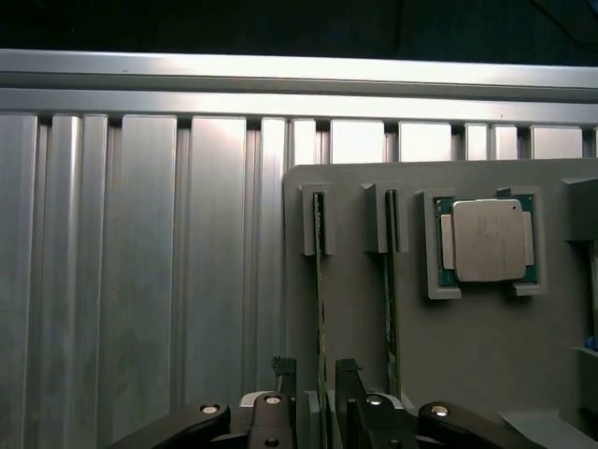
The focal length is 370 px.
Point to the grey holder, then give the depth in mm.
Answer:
(486, 374), 200 mm

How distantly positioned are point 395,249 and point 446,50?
116.4cm

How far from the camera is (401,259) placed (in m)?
0.200

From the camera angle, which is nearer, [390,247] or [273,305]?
[390,247]

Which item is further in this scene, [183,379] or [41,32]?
[41,32]

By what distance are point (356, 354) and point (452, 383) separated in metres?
0.056

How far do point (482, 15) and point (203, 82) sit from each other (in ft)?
4.142

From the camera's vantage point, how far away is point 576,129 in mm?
217

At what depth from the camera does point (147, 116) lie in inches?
8.25

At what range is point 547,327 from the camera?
203 mm

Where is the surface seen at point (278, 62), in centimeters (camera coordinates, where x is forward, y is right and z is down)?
(21.2, -1.1, -9.6)

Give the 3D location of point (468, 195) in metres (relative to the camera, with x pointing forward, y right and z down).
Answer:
(0.205, 0.095, -0.019)

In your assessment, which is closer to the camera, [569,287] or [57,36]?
[569,287]

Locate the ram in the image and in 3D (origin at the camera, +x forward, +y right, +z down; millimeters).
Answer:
[320, 309], at (183, 11, 40)

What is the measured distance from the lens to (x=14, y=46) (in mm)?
1046

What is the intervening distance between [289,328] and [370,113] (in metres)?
0.131

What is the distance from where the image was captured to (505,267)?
0.622ft

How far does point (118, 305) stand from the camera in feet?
0.664

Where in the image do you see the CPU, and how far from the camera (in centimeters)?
[486, 239], 19.0 centimeters

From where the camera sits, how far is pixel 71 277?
202 mm
